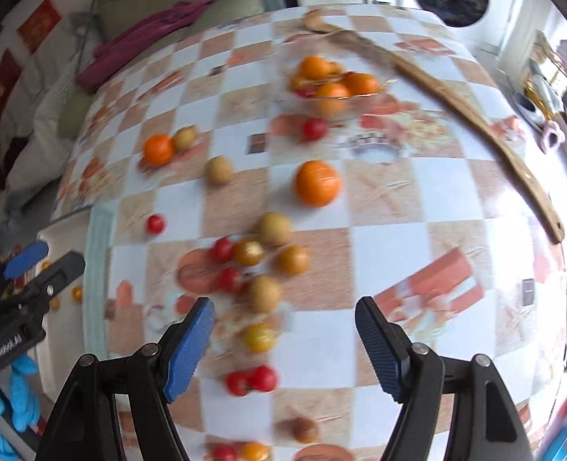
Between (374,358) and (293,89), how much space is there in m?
0.240

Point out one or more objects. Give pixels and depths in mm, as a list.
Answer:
- table [425, 192]: 180 mm

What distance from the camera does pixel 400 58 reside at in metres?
0.219

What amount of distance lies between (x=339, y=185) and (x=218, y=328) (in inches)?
5.95

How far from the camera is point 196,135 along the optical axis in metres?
0.250

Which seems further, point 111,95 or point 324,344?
point 111,95

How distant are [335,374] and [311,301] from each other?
61 mm

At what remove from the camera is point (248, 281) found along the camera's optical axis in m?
0.174

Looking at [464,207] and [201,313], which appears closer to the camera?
[201,313]

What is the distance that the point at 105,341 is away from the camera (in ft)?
0.643

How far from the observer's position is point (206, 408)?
0.163 metres

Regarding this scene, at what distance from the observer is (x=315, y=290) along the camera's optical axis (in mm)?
177

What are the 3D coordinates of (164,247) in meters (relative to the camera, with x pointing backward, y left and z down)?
(-0.216, 0.118, 0.016)

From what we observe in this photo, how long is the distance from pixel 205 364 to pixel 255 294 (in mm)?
86

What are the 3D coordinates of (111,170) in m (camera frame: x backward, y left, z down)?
(-0.275, 0.250, -0.090)

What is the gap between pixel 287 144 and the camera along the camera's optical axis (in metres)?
0.220

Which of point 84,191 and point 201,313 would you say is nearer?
point 201,313

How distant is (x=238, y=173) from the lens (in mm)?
222
